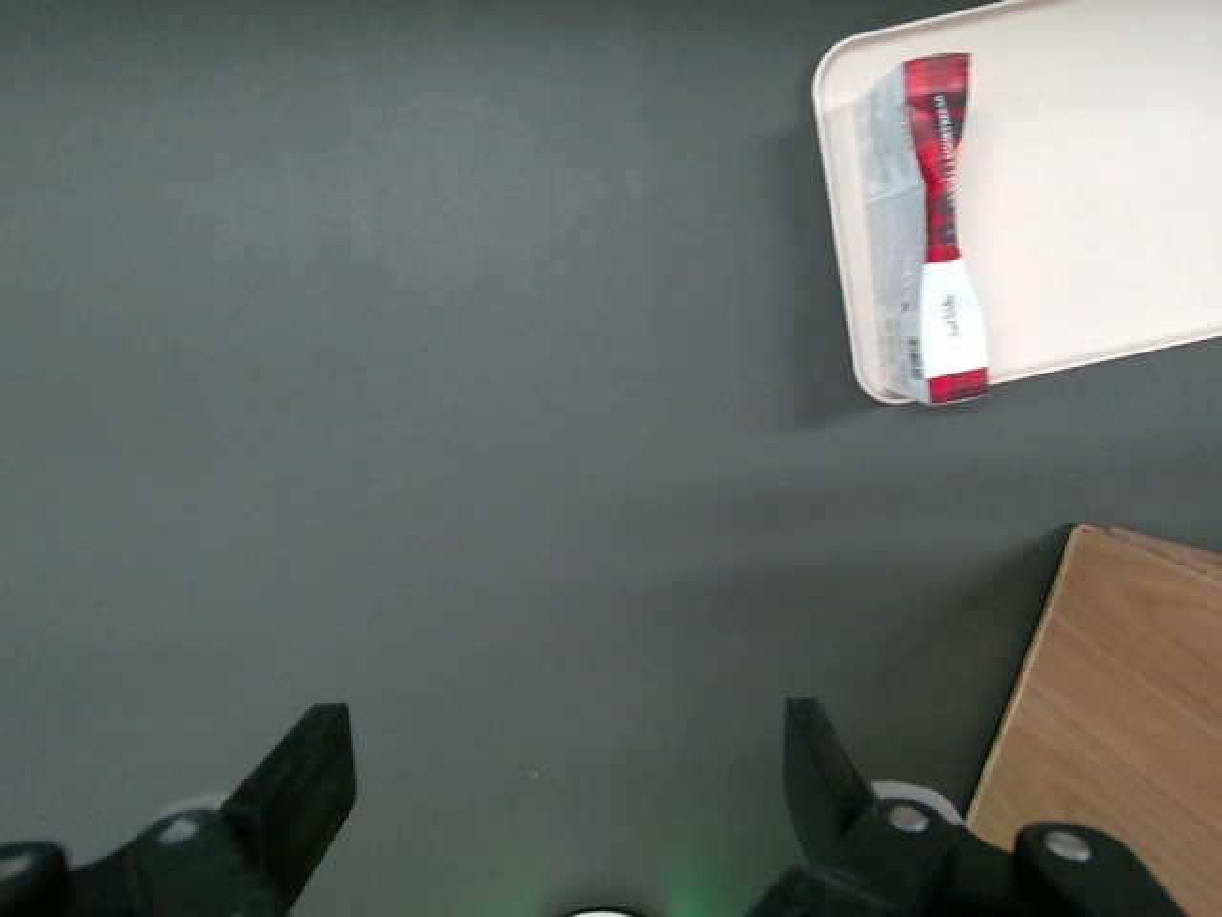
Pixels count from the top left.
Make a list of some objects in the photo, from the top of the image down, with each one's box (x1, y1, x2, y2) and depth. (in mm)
- white tray: [813, 0, 1222, 403], 545 mm
- red plaid package: [855, 53, 989, 405], 445 mm

